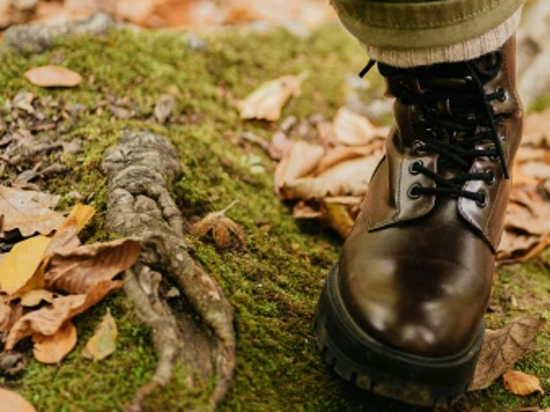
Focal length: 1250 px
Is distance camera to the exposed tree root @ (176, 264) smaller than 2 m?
Yes.

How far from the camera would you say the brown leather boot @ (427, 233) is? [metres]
I'd estimate 0.861 m.

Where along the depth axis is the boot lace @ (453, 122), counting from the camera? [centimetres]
Roughly 88.9 cm.

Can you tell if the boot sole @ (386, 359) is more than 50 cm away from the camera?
Yes.

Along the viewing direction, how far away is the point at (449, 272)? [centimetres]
84.0 cm.

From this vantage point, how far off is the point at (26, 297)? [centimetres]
82.0 cm from the camera.

